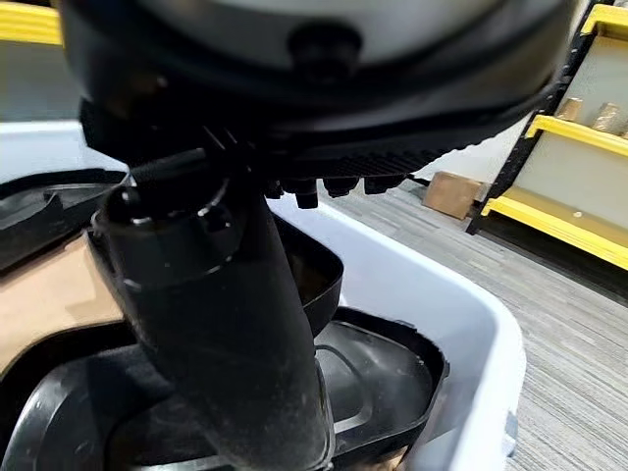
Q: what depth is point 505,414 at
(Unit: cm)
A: 13.7cm
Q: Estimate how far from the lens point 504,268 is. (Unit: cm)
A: 117.6cm
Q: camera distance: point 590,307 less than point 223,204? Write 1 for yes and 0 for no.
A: 0
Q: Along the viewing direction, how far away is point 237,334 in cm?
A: 6.9cm
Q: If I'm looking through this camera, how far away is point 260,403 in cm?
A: 8.2cm
